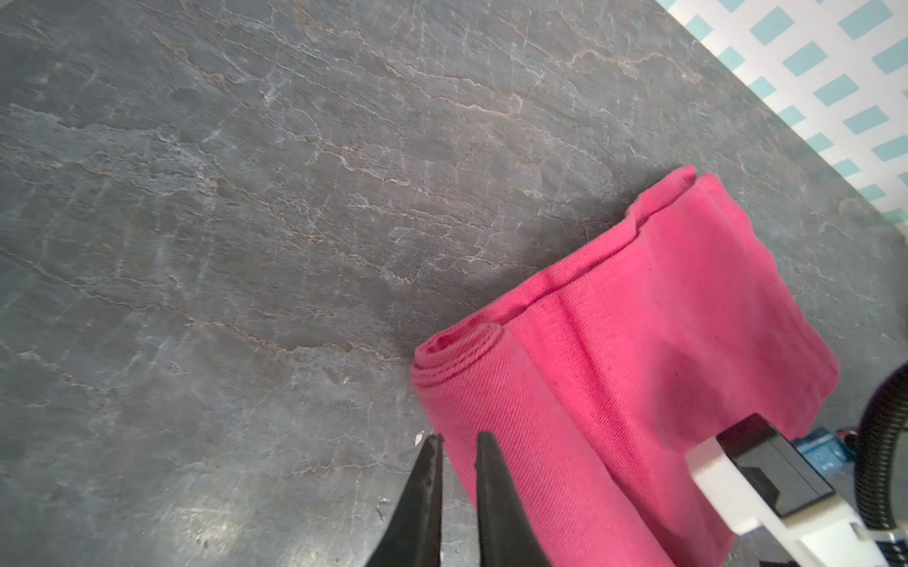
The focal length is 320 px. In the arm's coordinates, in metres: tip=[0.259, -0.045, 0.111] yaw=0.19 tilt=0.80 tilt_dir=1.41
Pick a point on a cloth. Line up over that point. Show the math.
Cloth: pixel (654, 339)
Where the gripper would land: (402, 412)
Offset right in the image ~ 0.180 m
Offset up in the image ~ 0.043 m
Image right, in the arm's axes = (cos(yaw), sin(yaw)) = (cos(0.19), sin(0.19)) = (0.982, 0.189)
Image up, in the arm's axes = (-sin(yaw), cos(yaw)) = (-0.189, 0.982)
Move = offset right * image right + offset up * image up = 0.180 * (0.982, 0.189) + 0.043 * (-0.189, 0.982) = (0.169, 0.076) m
New position = tip + move = (0.259, -0.045) + (0.169, 0.076) = (0.428, 0.031) m
Distance to move = sqrt(0.169**2 + 0.076**2) = 0.185 m
Lined up before the move (within 0.02 m)? 0.185 >= 0.02, so no
